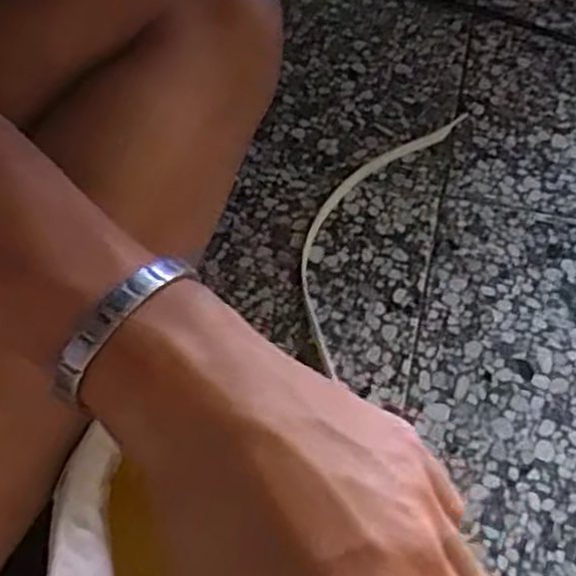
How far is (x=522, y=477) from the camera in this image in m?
0.413

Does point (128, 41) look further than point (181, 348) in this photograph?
Yes

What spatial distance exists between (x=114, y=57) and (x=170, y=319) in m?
0.143

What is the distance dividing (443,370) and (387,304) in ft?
0.162

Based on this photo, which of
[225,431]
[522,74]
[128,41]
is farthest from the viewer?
[522,74]

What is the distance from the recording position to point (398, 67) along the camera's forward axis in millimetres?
548

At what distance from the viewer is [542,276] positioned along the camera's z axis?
1.522 feet

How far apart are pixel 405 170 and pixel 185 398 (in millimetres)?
303

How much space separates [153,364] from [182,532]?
0.053 meters

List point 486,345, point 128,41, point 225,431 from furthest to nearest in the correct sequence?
point 486,345 → point 128,41 → point 225,431

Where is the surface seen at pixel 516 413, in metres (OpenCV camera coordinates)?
(0.122, 0.065, 0.428)

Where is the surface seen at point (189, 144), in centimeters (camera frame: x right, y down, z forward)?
(-4.6, -6.7, 36.4)

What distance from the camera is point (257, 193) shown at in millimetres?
504

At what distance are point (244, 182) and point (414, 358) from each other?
158mm

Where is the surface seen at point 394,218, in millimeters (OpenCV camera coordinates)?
(67, -44, 489)

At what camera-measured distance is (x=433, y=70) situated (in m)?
0.542

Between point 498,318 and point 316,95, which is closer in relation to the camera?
point 498,318

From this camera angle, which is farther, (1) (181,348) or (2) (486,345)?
(2) (486,345)

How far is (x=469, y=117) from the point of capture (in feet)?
1.701

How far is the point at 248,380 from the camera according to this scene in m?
0.254

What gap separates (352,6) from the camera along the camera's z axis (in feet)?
1.909

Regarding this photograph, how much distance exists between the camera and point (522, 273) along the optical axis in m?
0.465

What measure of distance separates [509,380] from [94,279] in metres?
0.265
